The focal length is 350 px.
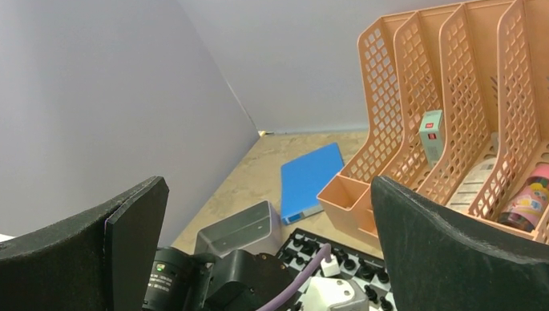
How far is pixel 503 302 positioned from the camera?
6.5 cm

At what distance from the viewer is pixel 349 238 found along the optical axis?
642 mm

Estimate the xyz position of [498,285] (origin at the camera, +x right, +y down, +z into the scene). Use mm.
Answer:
(43, 25, 67)

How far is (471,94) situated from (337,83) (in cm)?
33.1

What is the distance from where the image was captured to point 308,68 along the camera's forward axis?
2.856ft

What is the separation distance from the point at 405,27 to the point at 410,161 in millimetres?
241

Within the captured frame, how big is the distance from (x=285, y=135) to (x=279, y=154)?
0.292 feet

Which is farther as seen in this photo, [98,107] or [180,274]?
[98,107]

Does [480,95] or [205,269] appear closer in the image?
[205,269]

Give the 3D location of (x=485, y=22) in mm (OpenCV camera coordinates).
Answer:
(322, -203, 525)

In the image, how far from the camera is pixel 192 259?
364 millimetres

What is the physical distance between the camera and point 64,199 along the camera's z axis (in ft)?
2.476

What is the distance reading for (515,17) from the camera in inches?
18.33

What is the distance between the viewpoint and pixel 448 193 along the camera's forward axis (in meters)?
0.593

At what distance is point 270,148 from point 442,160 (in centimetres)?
56.8

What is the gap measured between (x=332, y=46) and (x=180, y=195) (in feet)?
1.833

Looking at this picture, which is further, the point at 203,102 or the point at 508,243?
the point at 203,102

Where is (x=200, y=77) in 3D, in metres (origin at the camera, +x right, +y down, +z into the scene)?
(-0.216, -0.229, 1.013)

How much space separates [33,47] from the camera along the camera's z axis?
711 mm

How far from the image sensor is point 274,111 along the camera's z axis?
1.055 meters

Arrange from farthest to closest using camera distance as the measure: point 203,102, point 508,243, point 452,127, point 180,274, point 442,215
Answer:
point 203,102 → point 452,127 → point 180,274 → point 442,215 → point 508,243

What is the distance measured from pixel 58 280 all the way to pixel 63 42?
2.760ft

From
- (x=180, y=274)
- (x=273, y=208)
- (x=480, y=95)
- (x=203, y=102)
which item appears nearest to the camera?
(x=180, y=274)
